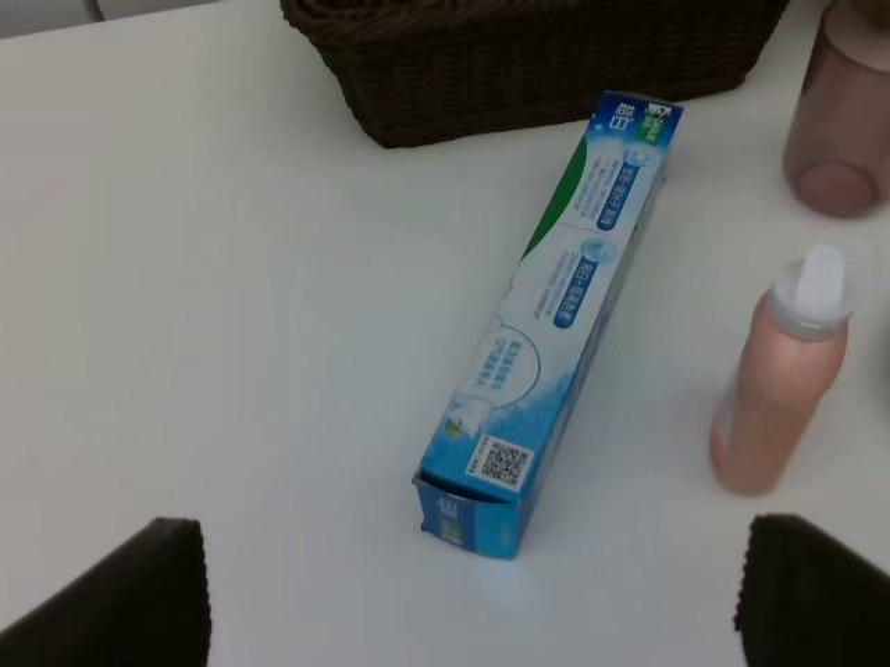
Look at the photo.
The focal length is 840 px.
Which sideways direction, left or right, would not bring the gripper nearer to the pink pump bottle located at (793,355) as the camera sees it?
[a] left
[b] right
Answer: a
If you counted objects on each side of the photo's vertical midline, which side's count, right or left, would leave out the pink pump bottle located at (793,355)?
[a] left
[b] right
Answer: a
